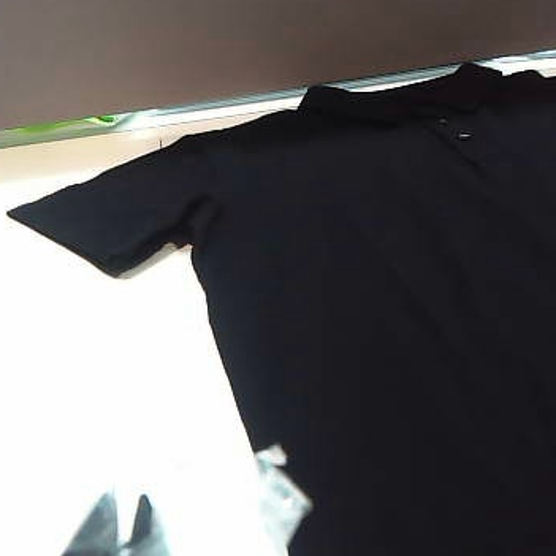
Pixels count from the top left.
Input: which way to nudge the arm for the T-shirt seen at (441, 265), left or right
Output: Right, I think.
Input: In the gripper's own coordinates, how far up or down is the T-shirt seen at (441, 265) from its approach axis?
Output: Move 6.1 inches down.
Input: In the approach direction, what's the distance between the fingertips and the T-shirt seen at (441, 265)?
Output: It's 12.5 inches.
